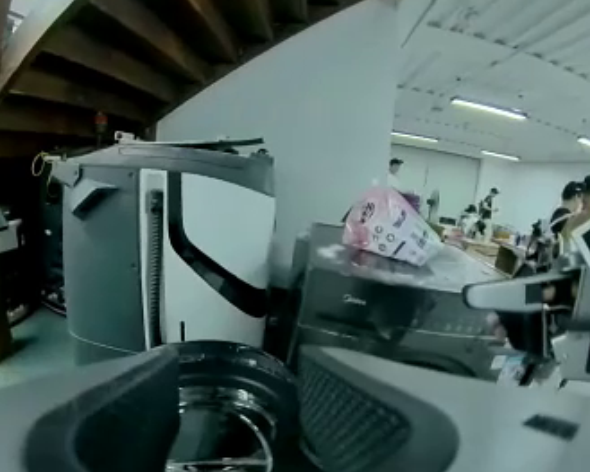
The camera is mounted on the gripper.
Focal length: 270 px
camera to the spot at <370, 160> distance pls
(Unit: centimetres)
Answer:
Roughly 188 centimeters from the viewpoint.
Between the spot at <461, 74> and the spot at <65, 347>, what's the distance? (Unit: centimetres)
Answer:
Straight line: 448 centimeters.
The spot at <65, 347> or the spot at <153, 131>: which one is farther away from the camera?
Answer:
That would be the spot at <153, 131>.
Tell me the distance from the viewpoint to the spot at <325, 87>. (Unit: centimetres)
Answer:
It's 171 centimeters away.
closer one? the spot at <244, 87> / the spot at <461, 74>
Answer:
The spot at <244, 87>, by the look of it.
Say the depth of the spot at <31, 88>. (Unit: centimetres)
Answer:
73 centimeters, roughly.
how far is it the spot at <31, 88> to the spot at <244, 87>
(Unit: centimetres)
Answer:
approx 132 centimeters
